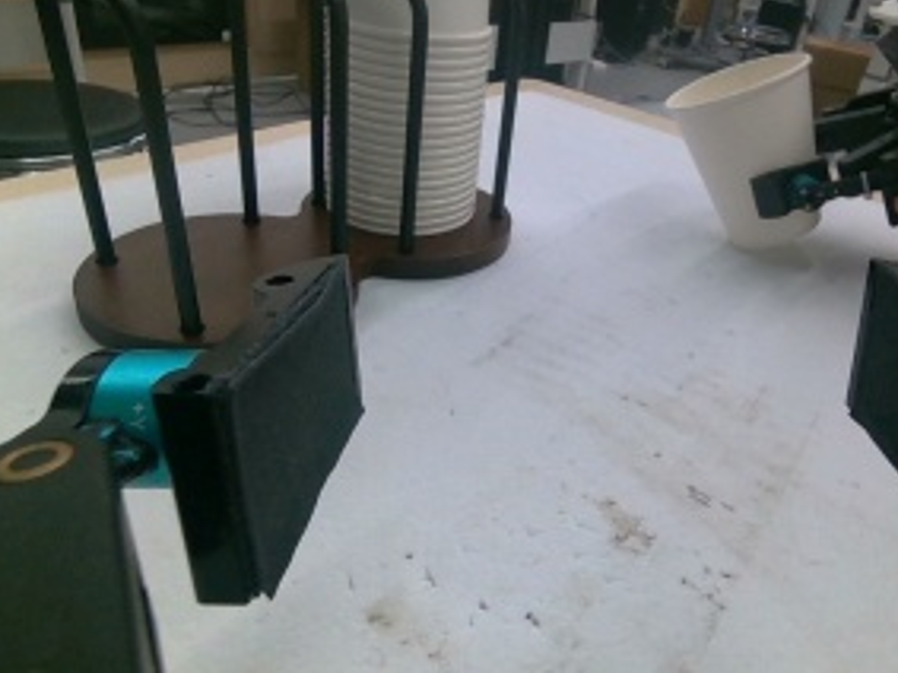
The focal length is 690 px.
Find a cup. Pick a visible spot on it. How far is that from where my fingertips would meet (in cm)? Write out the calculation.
Where the fingertips would meet: pixel (601, 337), depth ≈ 11.4 cm
Cup: pixel (740, 109), depth ≈ 35.6 cm
Ahead = object depth - fingertip depth = 35.6 - 11.4 = 24.2 cm
Right of the fingertips ≈ 9.3 cm
Down from the fingertips ≈ -10.2 cm
Straight-line distance = √(ahead² + right² + down²) = √(24.2² + 9.3² + (-10.2)²) = 27.9 cm
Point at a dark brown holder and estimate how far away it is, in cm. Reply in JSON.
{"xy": [153, 303], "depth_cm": 25.9}
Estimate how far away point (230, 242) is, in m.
0.307
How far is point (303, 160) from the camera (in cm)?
43.0
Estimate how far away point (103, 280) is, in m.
0.266
